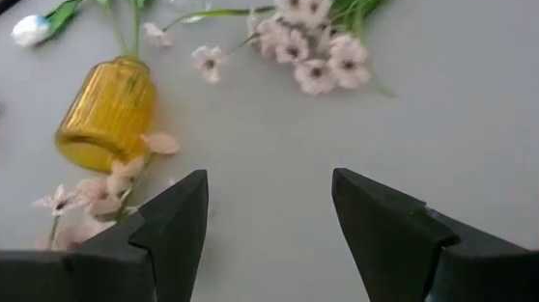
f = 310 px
Prompt: Cropping in from just one edge, from which edge, top or bottom, would the stem located at x=150, y=160 survive longer than the pale blossom located at x=208, y=57?
Response: top

Prompt: Which side of the frame, right or left, would you cut away to lose the pale blossom located at x=208, y=57 while keeping the yellow vase located at x=104, y=123?
Response: right

Prompt: To guide a person at the camera from the pale blossom located at x=208, y=57 to the yellow vase located at x=104, y=123, do I say go right or left?
Response: left

Prompt: Suppose the planner flips the frame vertically. Which side, right or left, holds the stem located at x=150, y=160?
Response: left

